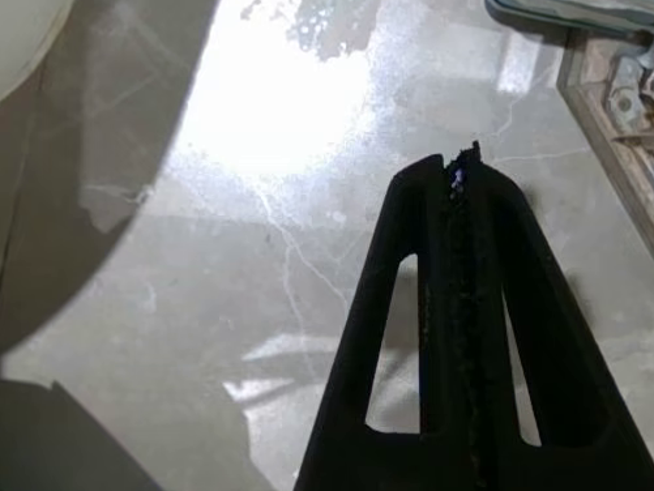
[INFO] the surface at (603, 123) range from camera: 513 millimeters.
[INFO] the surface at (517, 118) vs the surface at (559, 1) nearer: The surface at (559, 1).
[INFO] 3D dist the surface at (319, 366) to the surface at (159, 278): 123 millimeters.
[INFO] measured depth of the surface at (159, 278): 575 millimeters.
